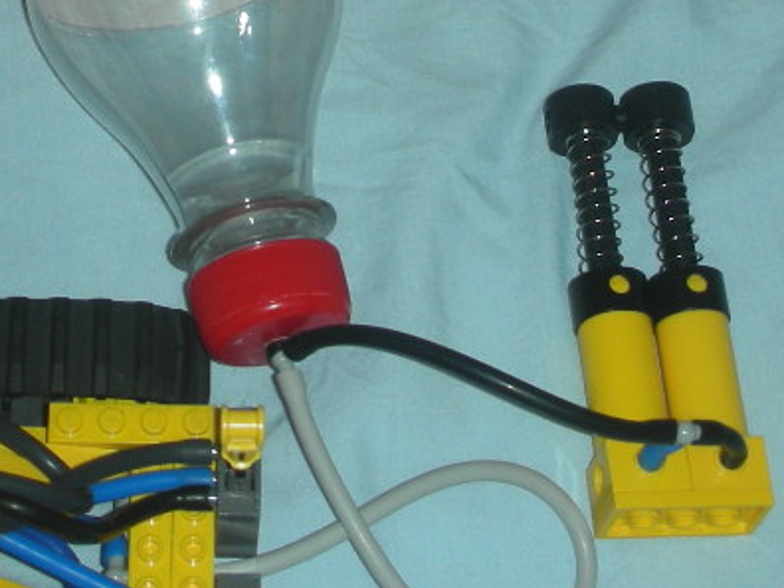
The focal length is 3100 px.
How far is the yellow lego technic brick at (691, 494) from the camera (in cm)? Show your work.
Opposite edges: (587, 491), (773, 485)
Real span ≈ 3.6 cm
Span in the image = sqrt((773 - 587)^2 + (491 - 485)^2) = 186 px
Depth = focal length * real span / span in the image = 3100 * 3.6 / 186 = 60.0 cm
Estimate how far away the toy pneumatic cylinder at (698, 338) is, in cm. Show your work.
Opposite edges: (699, 265), (725, 426)
Real span ≈ 3.3 cm
Span in the image = sqrt((725 - 699)^2 + (426 - 265)^2) = 163 px
Depth = focal length * real span / span in the image = 3100 * 3.3 / 163 = 62.8 cm
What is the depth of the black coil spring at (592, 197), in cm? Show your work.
Opposite edges: (588, 139), (602, 271)
Real span ≈ 2.7 cm
Span in the image = sqrt((602 - 588)^2 + (271 - 139)^2) = 133 px
Depth = focal length * real span / span in the image = 3100 * 2.7 / 133 = 62.9 cm
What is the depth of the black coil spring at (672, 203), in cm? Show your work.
Opposite edges: (655, 128), (683, 279)
Real span ≈ 3.2 cm
Span in the image = sqrt((683 - 655)^2 + (279 - 128)^2) = 154 px
Depth = focal length * real span / span in the image = 3100 * 3.2 / 154 = 64.4 cm
